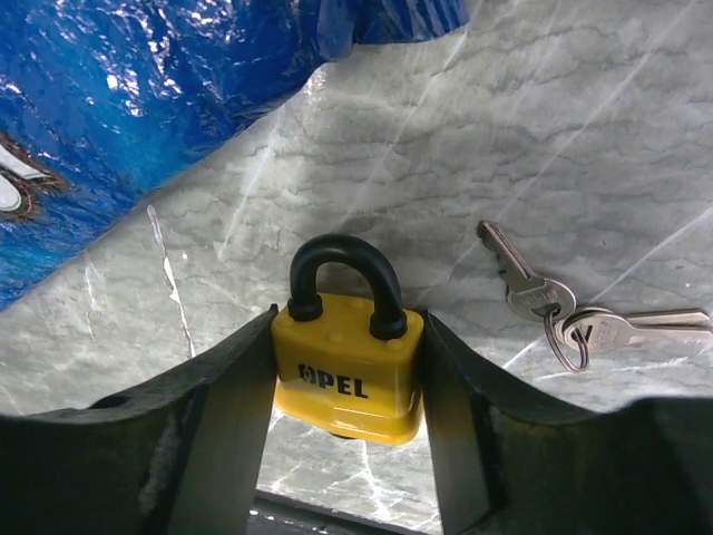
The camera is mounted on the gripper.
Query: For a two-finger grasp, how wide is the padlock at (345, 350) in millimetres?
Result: 42 mm
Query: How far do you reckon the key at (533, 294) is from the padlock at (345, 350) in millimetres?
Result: 58 mm
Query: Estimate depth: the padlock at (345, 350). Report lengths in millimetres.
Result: 119 mm
